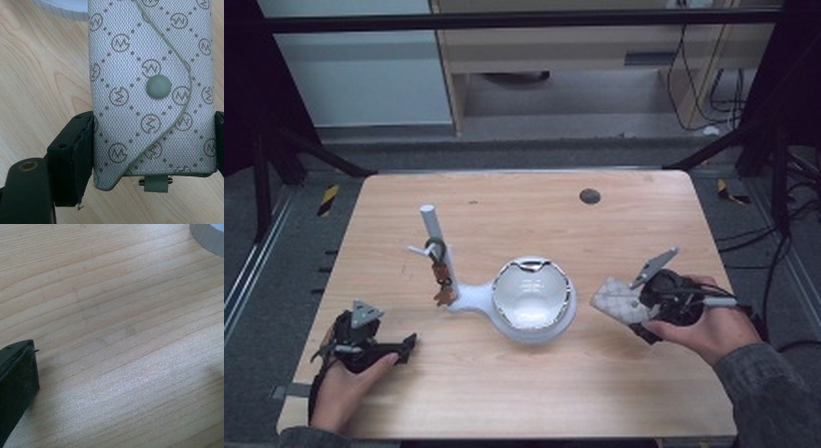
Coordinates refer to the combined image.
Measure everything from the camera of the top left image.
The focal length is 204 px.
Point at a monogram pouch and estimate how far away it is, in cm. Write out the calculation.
Position in the image: (152, 88)
Edge pixels: (92, 95), (213, 91)
Size in pixels = sqrt((213 - 92)^2 + (95 - 91)^2) = 121 px
Real size: about 5.2 cm
Depth = focal length * real size / size in pixels = 204 * 5.2 / 121 = 8.8 cm
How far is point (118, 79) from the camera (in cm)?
8.1
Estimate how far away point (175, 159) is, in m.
0.083
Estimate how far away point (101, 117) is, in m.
0.084
